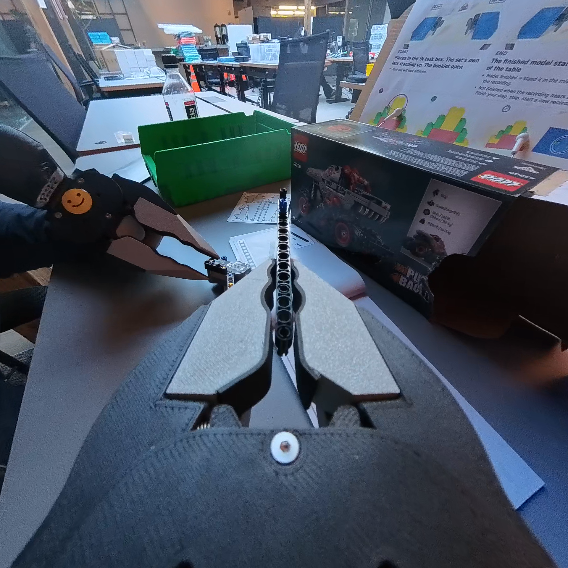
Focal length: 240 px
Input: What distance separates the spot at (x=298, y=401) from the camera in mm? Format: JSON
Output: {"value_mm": 207}
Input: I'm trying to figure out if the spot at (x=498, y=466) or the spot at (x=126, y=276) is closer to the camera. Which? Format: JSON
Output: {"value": "spot at (x=498, y=466)"}
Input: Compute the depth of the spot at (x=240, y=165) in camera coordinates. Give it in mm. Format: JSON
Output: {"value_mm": 463}
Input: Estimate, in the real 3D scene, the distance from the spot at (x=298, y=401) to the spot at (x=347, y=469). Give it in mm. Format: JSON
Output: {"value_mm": 173}
